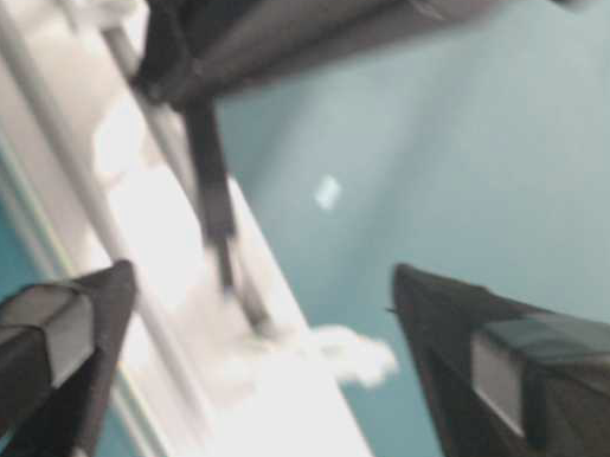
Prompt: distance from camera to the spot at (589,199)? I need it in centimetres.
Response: 38.6

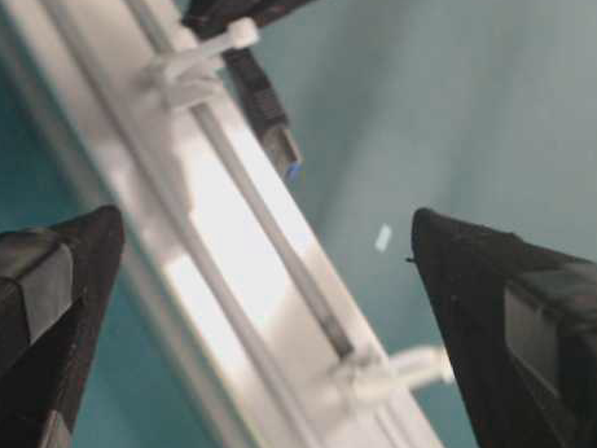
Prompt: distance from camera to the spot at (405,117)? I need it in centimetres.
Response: 38.0

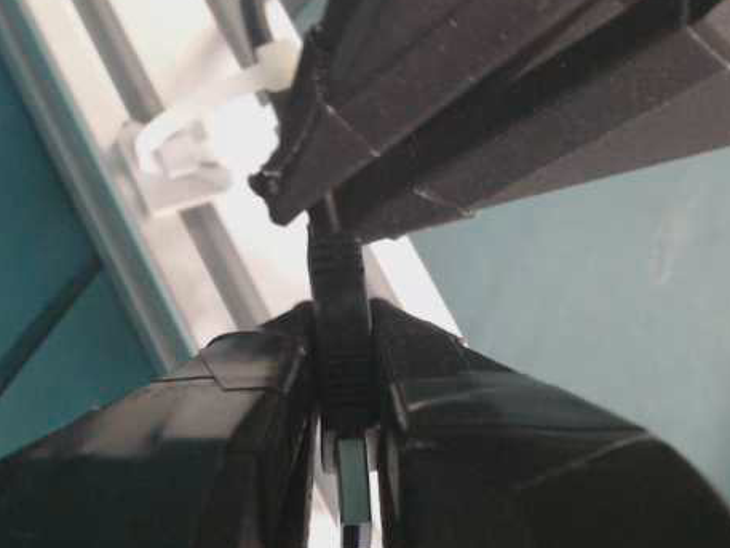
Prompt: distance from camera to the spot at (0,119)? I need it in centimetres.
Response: 24.0

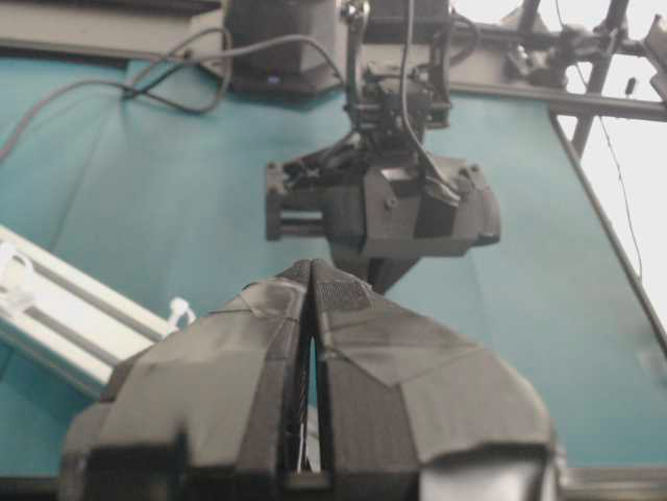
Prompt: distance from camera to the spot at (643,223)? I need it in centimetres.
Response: 61.7

